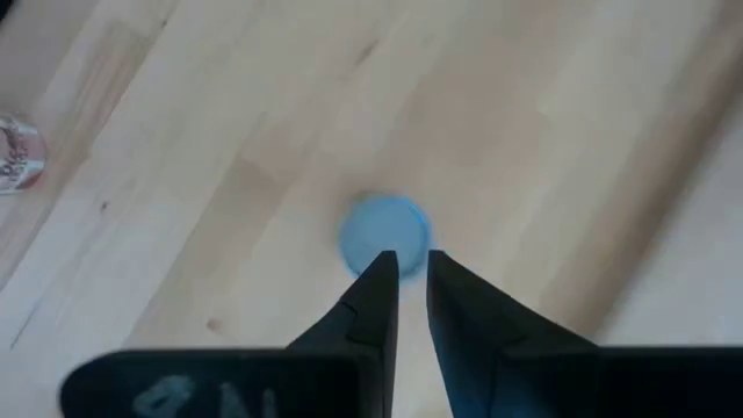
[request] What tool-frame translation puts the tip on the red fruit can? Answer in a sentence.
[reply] In gripper coordinates, the offset from the fingertips to the red fruit can is 24.9 centimetres to the left, 0.7 centimetres up and 15.7 centimetres forward.
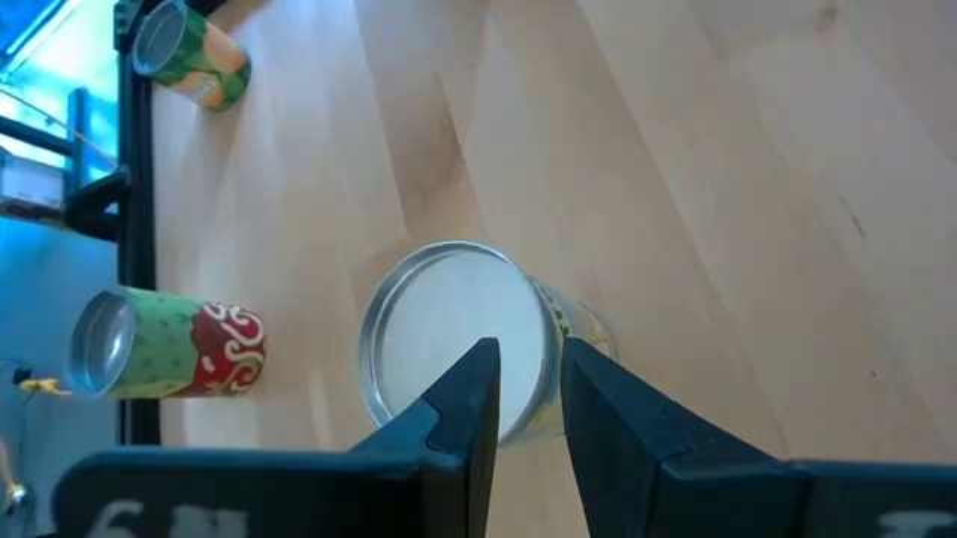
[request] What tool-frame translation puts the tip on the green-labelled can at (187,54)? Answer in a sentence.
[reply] In gripper coordinates, the offset from the fingertips to the green-labelled can at (187,54) is 24.1 centimetres to the left, 8.8 centimetres up and 31.2 centimetres forward.
